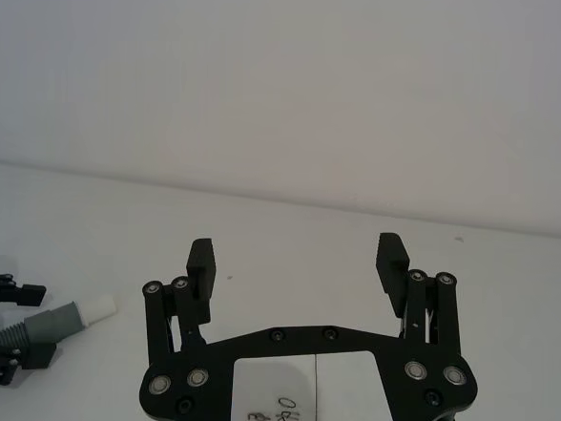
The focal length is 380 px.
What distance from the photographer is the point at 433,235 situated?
437mm

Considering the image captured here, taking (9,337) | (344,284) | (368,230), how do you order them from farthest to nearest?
(368,230)
(344,284)
(9,337)

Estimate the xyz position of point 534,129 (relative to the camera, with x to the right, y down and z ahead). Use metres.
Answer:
(0.272, -0.087, 0.395)

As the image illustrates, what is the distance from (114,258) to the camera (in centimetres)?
38.1

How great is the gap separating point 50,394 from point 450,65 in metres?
0.450

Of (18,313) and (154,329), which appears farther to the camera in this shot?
(18,313)

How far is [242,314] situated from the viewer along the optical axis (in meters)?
0.329

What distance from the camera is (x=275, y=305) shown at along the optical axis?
1.112 feet

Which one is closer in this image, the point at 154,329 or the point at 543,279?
the point at 154,329

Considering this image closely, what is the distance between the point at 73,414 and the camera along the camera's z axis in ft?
0.831

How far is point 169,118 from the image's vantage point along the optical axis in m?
0.470

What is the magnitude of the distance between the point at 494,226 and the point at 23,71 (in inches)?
24.59

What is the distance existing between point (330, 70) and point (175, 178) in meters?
0.253

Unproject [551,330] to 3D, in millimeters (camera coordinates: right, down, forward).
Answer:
(241, 107, 329)

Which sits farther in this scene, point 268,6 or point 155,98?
point 155,98

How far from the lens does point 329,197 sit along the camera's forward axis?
1.597 ft

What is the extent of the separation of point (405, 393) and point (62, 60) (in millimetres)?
517

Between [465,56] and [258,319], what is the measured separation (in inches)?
12.76

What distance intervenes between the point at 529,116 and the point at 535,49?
68mm

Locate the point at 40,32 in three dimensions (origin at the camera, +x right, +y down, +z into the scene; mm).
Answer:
(-283, -210, 438)

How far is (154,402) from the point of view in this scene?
10.2cm

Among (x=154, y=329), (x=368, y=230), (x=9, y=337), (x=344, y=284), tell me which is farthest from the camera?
(x=368, y=230)

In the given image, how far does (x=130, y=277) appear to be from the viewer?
0.360m
